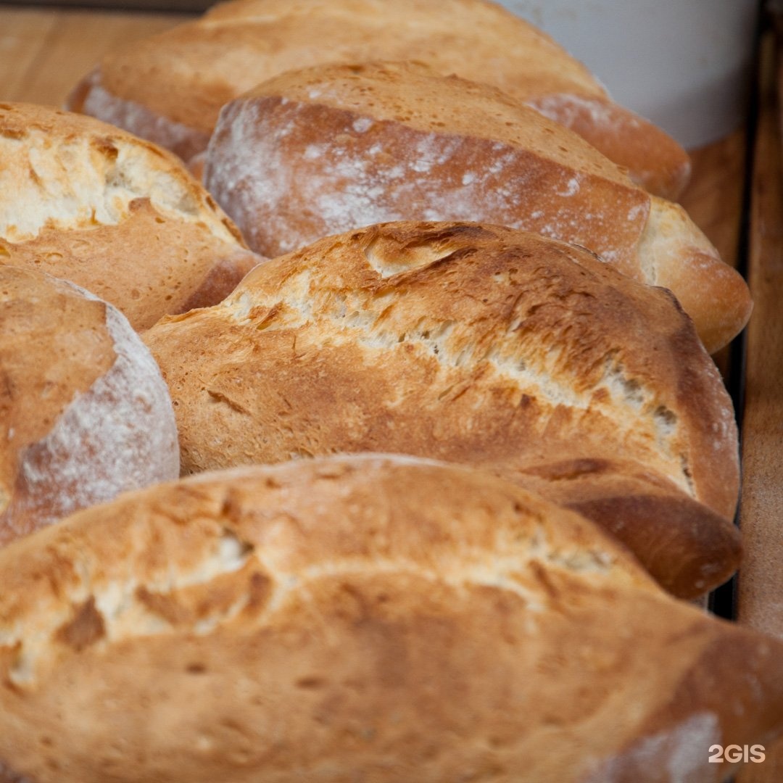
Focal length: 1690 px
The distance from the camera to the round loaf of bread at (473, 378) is 63.0 centimetres.
